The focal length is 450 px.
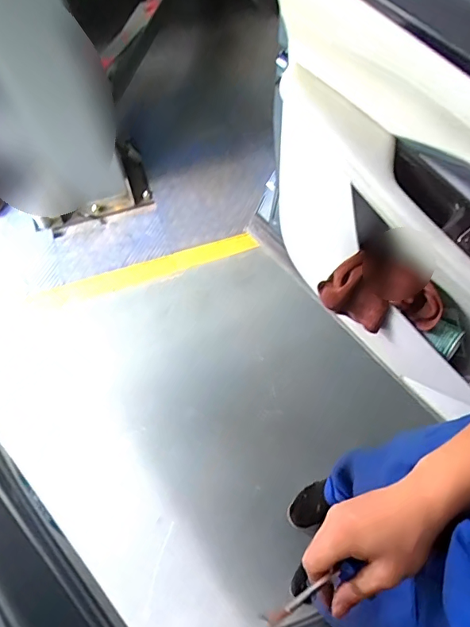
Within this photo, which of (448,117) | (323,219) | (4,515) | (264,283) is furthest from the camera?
(264,283)

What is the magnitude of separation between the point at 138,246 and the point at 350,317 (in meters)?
1.05

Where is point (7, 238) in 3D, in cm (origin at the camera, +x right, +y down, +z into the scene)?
(-88.3, -29.1, 175.7)

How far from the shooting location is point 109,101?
5.825 ft

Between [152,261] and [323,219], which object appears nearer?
[323,219]

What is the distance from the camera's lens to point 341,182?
76.0 centimetres

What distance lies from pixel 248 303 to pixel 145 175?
2.293 ft

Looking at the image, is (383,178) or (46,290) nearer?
(383,178)

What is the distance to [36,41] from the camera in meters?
1.62

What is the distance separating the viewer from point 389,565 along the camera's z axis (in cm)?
37.1

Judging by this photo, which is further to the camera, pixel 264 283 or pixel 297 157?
pixel 264 283

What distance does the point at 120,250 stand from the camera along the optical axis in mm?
1733

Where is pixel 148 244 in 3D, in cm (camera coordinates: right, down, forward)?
(-33.1, -26.7, 174.0)

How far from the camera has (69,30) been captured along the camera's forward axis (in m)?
1.57

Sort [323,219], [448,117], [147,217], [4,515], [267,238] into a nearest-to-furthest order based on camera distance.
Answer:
[448,117] → [4,515] → [323,219] → [267,238] → [147,217]

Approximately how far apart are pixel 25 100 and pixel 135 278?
0.81m

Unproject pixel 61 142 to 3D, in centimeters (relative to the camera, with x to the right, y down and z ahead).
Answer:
(-69.4, -68.4, 181.0)

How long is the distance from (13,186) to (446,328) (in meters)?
1.82

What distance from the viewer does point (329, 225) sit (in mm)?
887

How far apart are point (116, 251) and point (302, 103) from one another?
1.17m

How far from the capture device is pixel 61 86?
171.3cm

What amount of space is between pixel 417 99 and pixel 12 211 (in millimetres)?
1661

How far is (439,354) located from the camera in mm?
820
